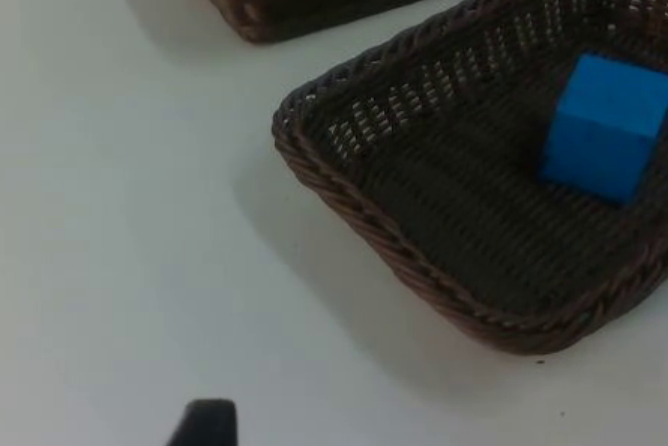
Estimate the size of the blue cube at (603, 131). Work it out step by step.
Physical size ≈ 6.9 cm
Opposite edges: (583, 190), (628, 64)
Apparent size = sqrt((628 - 583)^2 + (190 - 64)^2) = 134 px
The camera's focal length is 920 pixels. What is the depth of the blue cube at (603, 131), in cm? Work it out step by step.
Depth = focal length * physical size / apparent size = 920 * 6.9 / 134 = 47.4 cm
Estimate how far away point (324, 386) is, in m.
0.443
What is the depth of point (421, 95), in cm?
52.4
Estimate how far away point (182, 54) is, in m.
0.607
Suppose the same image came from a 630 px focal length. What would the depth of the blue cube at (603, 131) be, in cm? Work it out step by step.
Depth = focal length * physical size / apparent size = 630 * 6.9 / 134 = 32.4 cm
